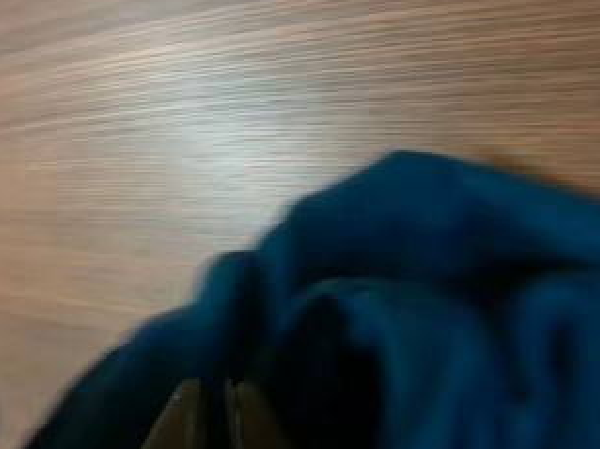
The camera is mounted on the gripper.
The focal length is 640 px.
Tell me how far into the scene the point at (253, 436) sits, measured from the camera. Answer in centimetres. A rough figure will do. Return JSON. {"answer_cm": 8}
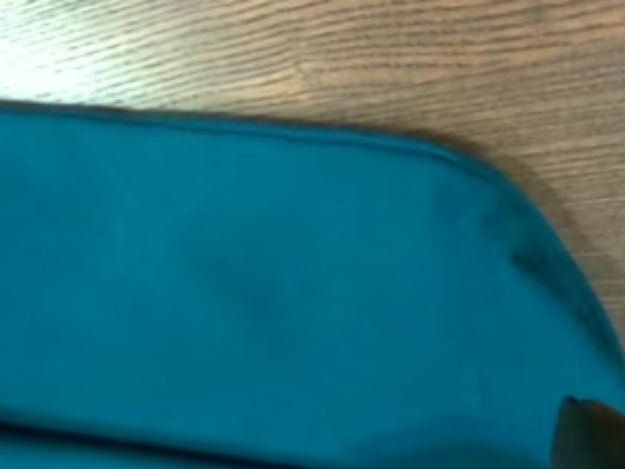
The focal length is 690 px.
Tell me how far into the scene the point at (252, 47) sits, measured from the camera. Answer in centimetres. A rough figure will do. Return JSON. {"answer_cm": 22}
